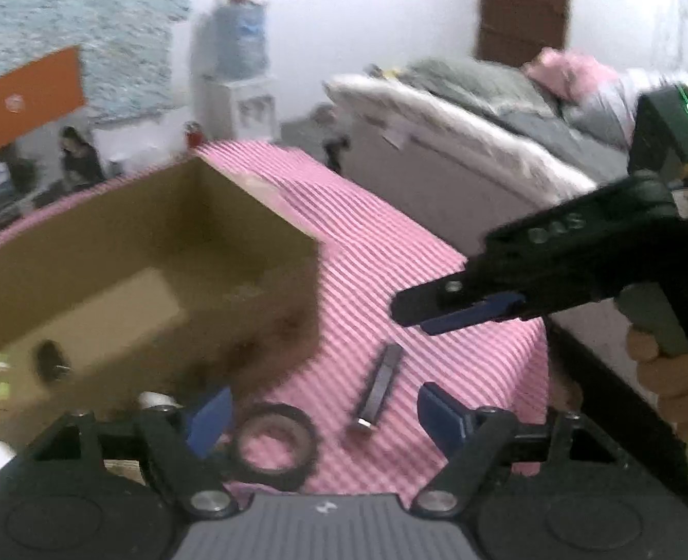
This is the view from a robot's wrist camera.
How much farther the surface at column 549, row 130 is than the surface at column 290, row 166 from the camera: 0.108 metres.
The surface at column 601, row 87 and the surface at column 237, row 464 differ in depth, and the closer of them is the surface at column 237, row 464.
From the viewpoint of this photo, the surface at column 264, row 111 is 1.777 metres away.
